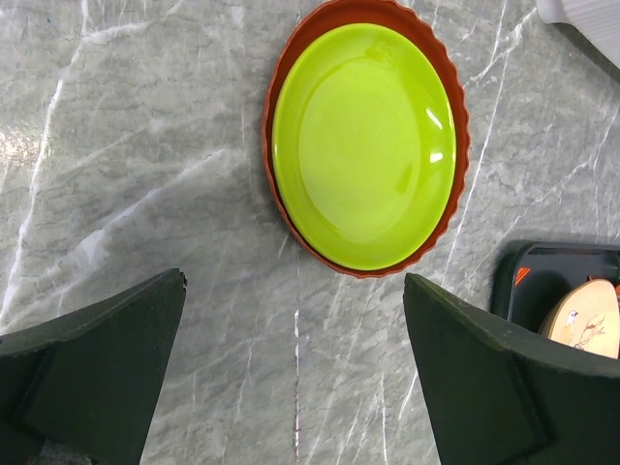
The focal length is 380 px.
What distance is the yellow-green plate seen at [363, 145] from the camera at (millimeters)? Answer in JSON. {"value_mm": 250}
closer one? the point at [477, 319] / the red-orange plate seen at [268, 145]
Answer in JSON. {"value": "point at [477, 319]"}
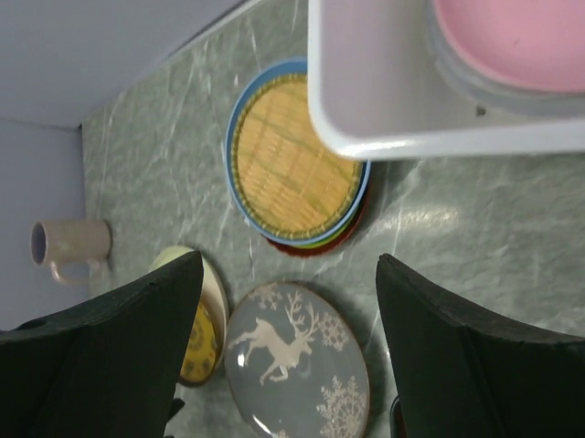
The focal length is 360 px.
What distance is the pink plate seen at [521, 41] from the camera at (millimeters)? Answer in JSON. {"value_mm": 247}
closer one? the plates seen at [291, 324] / the point at [410, 408]
Answer in JSON. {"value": "point at [410, 408]"}
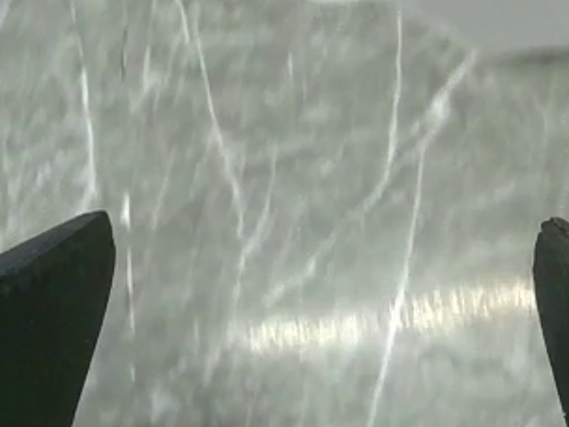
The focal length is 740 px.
What distance is the point at [422, 111] from the camera at (millimeters)? Answer in JSON. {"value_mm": 407}
closer one? the point at [511, 195] / the point at [60, 158]
Answer in JSON. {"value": "point at [511, 195]"}
